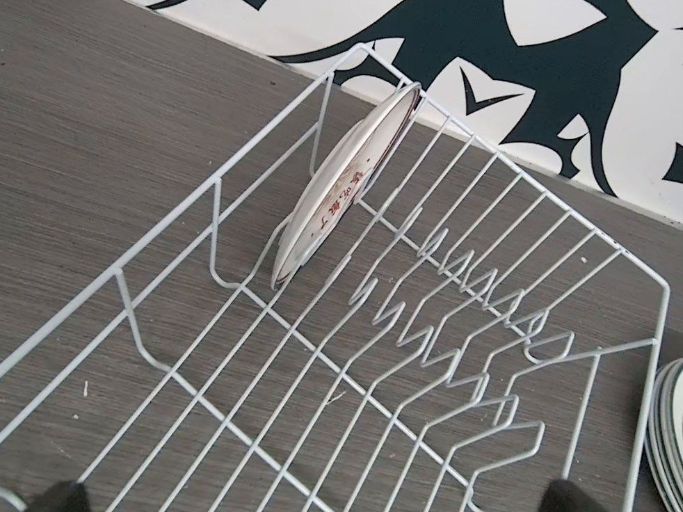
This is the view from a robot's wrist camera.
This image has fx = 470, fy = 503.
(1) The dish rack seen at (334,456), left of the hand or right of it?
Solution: right
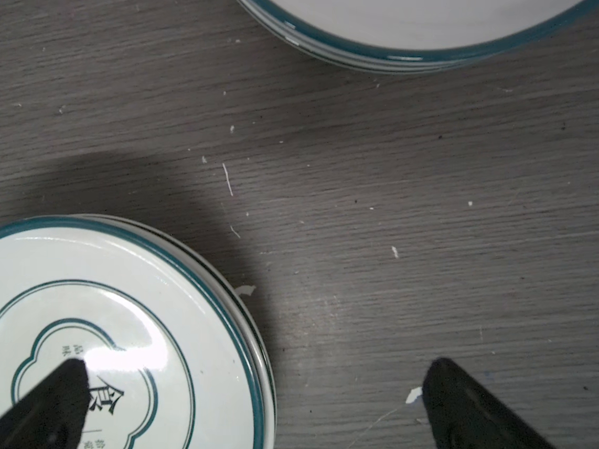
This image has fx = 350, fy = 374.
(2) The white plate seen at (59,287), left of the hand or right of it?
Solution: left
